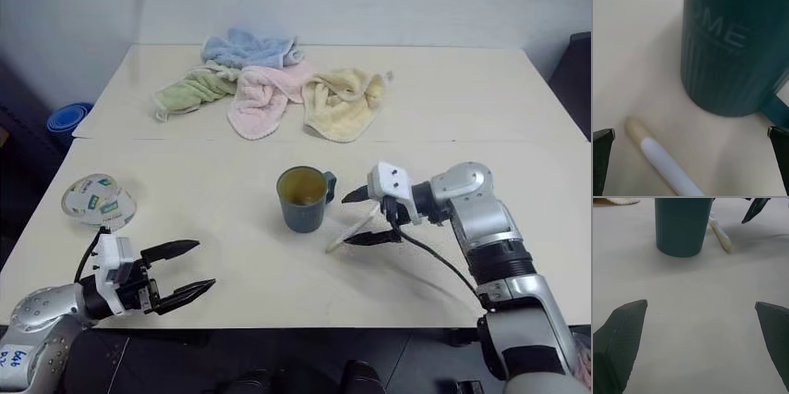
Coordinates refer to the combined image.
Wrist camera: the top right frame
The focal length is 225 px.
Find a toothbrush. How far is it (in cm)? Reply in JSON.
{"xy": [686, 189], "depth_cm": 13.1}
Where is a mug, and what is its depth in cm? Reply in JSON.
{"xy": [754, 53], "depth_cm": 9.8}
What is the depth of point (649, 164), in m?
0.138
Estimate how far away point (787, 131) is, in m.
0.089
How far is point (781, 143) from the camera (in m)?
0.092
